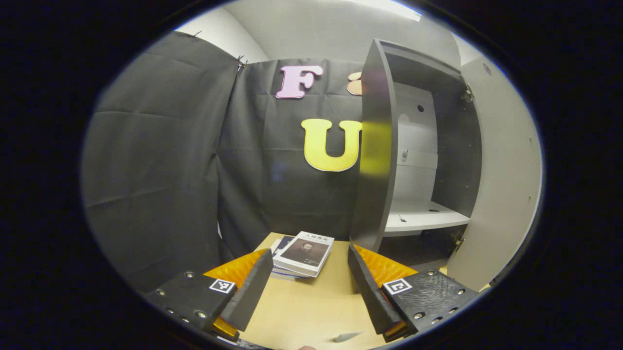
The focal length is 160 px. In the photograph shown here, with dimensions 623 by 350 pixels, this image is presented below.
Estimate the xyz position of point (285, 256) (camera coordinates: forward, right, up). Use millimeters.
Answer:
(488, -88, -326)

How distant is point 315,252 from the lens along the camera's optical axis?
21.03 inches

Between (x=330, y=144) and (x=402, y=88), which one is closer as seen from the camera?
(x=402, y=88)

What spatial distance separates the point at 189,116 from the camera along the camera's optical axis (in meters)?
0.643

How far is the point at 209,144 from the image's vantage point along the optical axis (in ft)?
2.589

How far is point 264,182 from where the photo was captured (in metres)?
0.836

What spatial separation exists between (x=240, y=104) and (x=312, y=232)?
978 mm

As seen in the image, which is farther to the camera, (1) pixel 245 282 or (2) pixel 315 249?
(2) pixel 315 249

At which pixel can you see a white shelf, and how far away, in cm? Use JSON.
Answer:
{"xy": [424, 216], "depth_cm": 38.6}

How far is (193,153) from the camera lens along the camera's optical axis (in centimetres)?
70.3

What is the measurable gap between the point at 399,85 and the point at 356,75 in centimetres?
39.9

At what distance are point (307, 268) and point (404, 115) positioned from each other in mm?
737

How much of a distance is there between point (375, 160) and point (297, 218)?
0.576 meters

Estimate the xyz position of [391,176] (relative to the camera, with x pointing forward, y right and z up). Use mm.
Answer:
(318, 181, 0)

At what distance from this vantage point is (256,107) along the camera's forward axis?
0.818m

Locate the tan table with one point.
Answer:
(312, 310)

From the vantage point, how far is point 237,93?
798 millimetres

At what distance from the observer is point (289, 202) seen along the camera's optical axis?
2.720 feet

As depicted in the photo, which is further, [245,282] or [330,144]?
[330,144]
